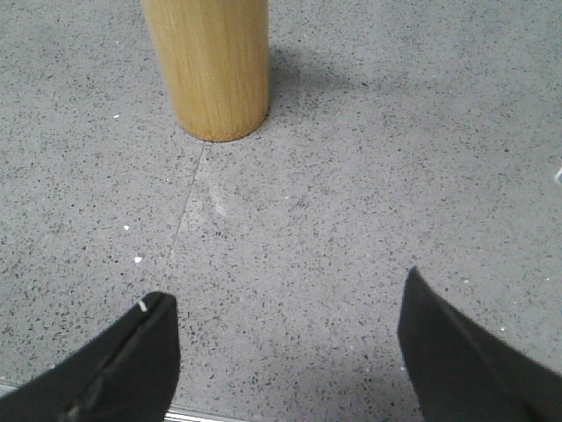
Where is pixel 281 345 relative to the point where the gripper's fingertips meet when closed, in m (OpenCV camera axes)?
(-0.001, 0.057, 0.150)

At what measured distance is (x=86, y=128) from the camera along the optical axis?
1.170 ft

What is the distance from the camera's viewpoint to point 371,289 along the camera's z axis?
0.934 ft

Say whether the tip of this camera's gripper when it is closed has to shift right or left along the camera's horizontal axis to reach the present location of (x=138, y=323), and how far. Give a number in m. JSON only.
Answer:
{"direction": "left", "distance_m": 0.033}

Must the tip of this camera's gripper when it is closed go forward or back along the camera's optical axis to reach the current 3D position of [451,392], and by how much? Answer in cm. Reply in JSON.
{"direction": "back", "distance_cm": 3.1}

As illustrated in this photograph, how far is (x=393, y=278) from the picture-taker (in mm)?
289

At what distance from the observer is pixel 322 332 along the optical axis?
0.889ft

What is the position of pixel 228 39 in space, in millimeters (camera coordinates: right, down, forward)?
(-30, -99, 266)

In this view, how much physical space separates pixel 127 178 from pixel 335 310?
0.183 metres

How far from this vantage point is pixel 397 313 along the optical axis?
277 mm

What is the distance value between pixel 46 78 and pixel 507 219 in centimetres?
39.5

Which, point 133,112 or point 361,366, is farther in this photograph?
point 133,112

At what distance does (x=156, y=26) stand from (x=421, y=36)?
0.259 metres

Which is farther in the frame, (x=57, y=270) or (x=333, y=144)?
(x=333, y=144)

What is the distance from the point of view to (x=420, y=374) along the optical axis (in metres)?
0.101

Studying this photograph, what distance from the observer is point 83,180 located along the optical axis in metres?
0.330

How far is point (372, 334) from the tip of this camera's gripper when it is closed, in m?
0.171

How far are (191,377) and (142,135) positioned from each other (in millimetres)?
193

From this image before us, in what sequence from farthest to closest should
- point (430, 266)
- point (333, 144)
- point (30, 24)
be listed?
1. point (30, 24)
2. point (333, 144)
3. point (430, 266)

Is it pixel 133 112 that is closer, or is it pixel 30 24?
pixel 133 112

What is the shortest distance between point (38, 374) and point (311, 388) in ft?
0.534

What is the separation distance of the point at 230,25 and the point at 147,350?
0.702 ft

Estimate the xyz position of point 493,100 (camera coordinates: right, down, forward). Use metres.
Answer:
(0.182, -0.085, 0.370)

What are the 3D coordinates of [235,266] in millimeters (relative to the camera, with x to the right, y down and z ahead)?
(-29, 45, 294)

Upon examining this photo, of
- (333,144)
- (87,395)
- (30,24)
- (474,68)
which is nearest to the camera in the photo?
(87,395)

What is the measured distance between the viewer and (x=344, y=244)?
0.302 metres

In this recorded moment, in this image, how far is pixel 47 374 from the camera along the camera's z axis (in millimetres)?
77
